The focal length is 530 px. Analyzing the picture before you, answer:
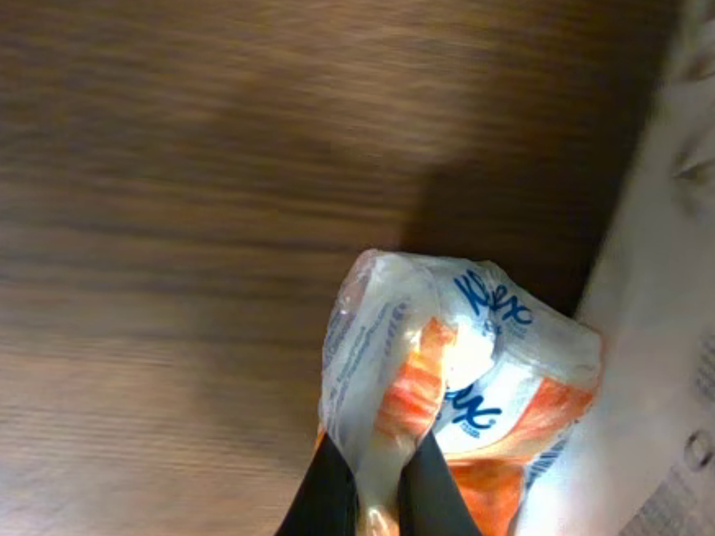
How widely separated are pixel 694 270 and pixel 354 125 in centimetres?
6.3

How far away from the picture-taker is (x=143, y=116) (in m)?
0.095

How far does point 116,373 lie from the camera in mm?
113

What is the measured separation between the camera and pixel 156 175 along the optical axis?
0.099 metres

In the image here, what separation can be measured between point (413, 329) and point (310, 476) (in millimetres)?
26

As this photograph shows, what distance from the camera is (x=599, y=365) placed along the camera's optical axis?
96 mm

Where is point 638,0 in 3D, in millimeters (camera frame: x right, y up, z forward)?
(52, 49, 94)

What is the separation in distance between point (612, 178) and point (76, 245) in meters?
0.106

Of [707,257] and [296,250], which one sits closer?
[707,257]

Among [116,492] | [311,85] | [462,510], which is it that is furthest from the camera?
[116,492]

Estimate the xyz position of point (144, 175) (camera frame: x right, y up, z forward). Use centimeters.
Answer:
(-3.9, 1.7, 9.9)

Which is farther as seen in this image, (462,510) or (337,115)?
(337,115)

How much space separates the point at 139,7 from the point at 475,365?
82mm

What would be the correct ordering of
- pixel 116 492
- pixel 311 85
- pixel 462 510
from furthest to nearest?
pixel 116 492, pixel 311 85, pixel 462 510

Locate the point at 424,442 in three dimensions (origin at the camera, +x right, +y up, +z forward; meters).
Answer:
(0.011, -0.028, 0.086)

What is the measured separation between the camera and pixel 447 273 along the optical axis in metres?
0.089

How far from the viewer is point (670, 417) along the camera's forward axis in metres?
0.082

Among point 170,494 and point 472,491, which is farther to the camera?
point 170,494

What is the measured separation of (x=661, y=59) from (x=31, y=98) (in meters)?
0.114

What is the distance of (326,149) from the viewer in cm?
10.0

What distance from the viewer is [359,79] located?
96mm

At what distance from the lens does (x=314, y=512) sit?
6.7 centimetres

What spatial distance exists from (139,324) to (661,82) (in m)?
0.114
